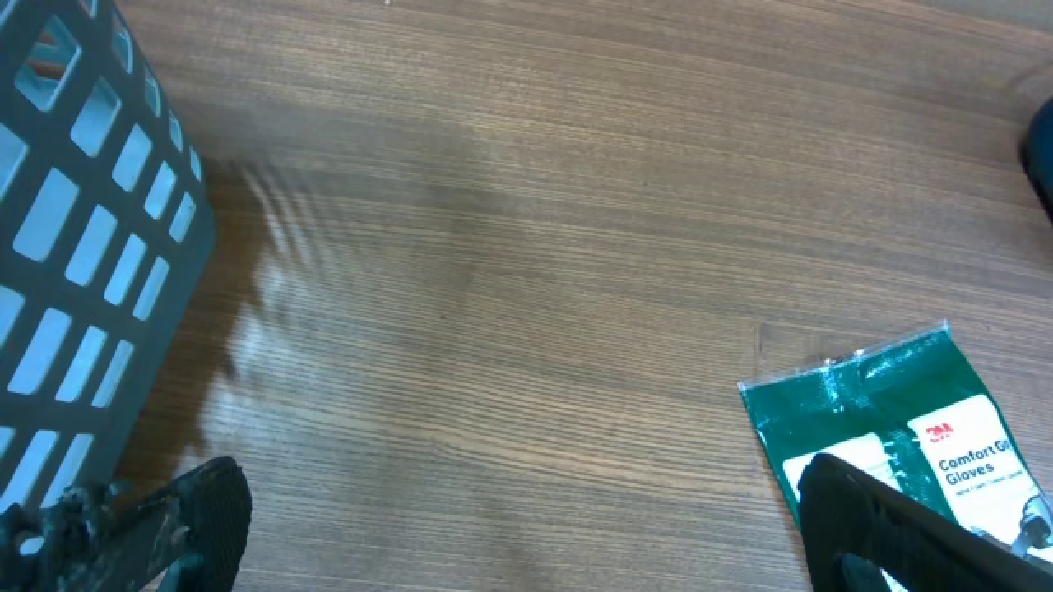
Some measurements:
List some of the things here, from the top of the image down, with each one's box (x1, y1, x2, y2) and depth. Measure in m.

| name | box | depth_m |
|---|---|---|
| gray plastic basket | [0, 0, 216, 511] | 0.180 |
| green glove package | [739, 322, 1041, 551] | 0.279 |

